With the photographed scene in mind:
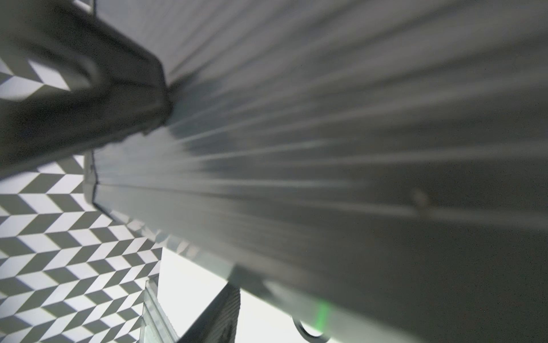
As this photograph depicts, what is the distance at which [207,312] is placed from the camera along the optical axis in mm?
74

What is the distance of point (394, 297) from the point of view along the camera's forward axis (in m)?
0.054

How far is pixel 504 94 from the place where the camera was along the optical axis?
0.150ft

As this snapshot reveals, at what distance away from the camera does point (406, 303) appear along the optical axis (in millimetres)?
53

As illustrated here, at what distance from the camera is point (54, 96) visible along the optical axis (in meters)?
0.044

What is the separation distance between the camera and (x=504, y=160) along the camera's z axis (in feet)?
0.149

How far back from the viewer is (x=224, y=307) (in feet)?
0.270

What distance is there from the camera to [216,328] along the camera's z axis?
75 mm

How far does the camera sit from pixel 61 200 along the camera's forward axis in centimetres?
25.8
